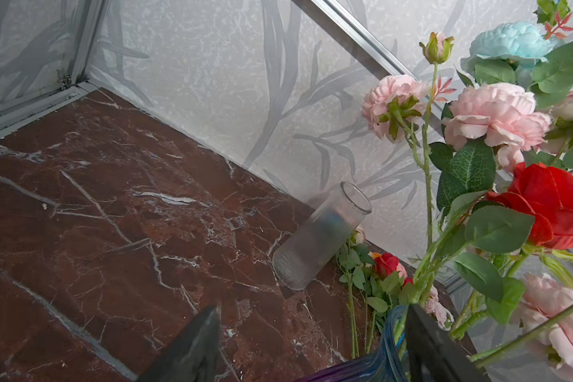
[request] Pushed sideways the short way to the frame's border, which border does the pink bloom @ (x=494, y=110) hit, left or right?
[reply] right
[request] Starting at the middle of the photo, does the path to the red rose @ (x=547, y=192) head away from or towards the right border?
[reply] towards
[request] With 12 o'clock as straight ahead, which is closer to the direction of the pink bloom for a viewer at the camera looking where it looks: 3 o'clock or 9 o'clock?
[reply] 3 o'clock
